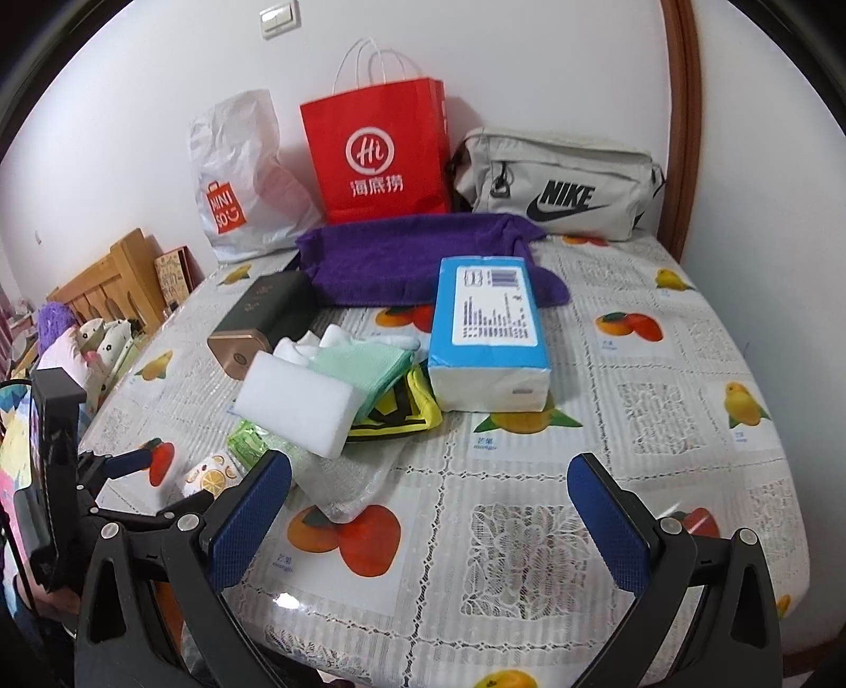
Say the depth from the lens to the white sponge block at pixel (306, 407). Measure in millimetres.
195 millimetres.
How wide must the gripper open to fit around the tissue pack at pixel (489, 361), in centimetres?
8.5 centimetres.
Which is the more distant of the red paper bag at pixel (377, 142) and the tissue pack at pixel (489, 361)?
The red paper bag.
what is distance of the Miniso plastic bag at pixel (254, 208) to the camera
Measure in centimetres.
46.3 centimetres.
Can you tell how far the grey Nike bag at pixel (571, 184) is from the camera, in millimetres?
429 millimetres.
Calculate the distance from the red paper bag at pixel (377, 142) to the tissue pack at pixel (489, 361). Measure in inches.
17.2 inches.
